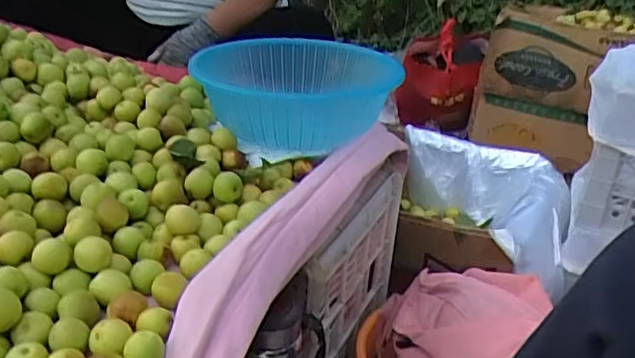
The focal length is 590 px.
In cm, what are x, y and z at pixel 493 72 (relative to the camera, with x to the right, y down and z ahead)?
(49.6, -30.0, 167.8)

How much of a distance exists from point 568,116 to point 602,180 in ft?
2.294

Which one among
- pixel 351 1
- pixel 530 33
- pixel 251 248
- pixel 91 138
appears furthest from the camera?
pixel 351 1

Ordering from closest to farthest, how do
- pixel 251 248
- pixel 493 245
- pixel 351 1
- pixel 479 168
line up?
pixel 251 248, pixel 493 245, pixel 479 168, pixel 351 1

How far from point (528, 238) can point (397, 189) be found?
0.878 feet

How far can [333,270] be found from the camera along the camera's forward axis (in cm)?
74.9

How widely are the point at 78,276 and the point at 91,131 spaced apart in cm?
26.7

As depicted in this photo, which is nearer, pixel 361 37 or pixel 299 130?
pixel 299 130

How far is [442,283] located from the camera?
0.842 m

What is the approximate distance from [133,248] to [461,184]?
902mm

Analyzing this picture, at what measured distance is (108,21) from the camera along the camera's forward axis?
1.484 meters

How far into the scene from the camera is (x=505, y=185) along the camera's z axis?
4.242ft

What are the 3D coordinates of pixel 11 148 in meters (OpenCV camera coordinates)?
(-0.337, -0.033, 0.653)

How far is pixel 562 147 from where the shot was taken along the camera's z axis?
5.378 feet

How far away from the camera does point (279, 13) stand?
1264 millimetres

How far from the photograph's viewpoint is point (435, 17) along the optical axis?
2.448 metres

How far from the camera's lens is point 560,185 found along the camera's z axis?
1161mm

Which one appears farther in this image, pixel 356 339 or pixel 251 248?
pixel 356 339

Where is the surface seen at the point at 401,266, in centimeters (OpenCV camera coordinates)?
(15.0, 15.7, 106.2)

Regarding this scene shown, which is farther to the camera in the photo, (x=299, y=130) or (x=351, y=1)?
(x=351, y=1)

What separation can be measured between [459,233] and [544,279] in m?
0.170

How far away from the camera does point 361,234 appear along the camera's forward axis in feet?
2.699

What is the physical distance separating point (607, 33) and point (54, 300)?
1405 millimetres
